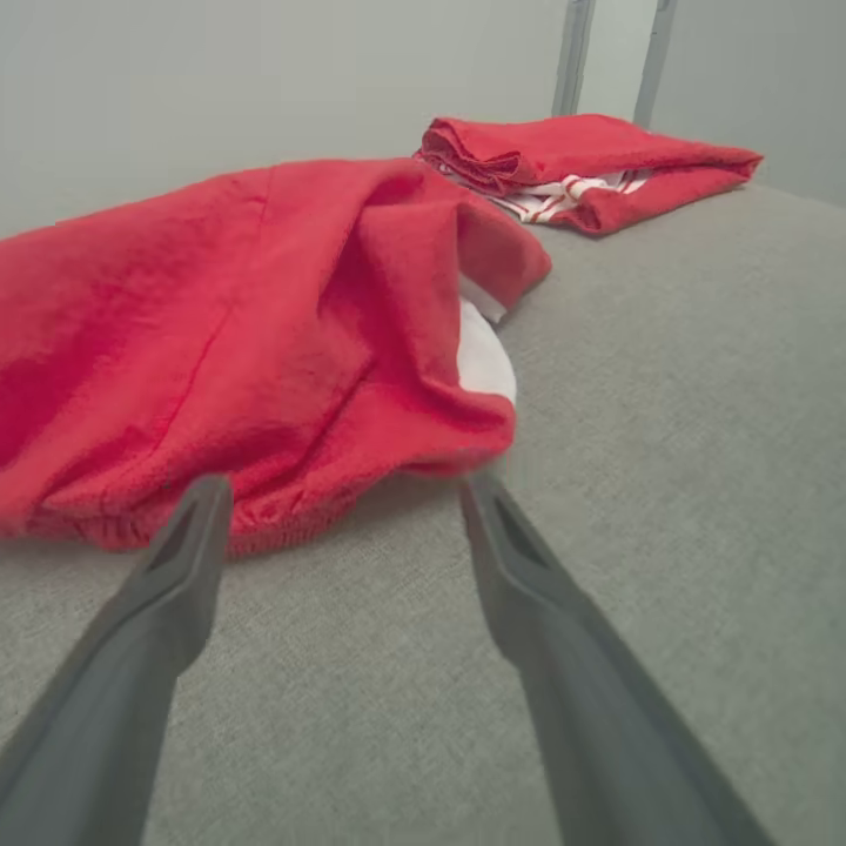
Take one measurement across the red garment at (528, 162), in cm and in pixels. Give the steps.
True span ≈ 21.2 cm
Edges: (420, 144), (711, 194)
Span in the image = √((711 − 420)² + (194 − 144)²) = 295 px
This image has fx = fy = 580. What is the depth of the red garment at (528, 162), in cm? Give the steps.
Depth = focal length × true span ÷ span in the image = 580 × 21.2 ÷ 295 = 41.7 cm
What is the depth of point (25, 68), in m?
0.54
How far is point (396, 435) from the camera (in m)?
0.18
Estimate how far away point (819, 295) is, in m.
0.29
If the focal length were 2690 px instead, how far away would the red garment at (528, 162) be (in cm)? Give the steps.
Depth = focal length × true span ÷ span in the image = 2690 × 21.2 ÷ 295 = 193.3 cm
